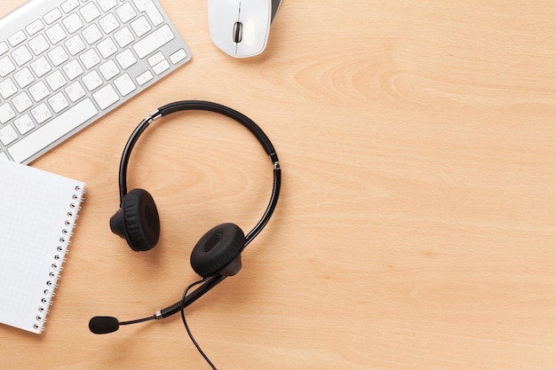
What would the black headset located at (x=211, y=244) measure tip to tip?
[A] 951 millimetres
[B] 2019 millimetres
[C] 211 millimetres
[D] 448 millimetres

C

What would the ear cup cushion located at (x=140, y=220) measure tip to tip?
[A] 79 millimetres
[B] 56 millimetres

B

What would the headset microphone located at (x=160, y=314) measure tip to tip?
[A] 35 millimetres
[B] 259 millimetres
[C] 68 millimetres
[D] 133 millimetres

D

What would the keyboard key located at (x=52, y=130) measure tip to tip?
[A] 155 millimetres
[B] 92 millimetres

B

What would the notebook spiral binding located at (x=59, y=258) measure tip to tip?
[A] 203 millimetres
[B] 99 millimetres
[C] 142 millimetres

C

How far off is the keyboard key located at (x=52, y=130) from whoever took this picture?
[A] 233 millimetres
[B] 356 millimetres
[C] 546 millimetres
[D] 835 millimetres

D

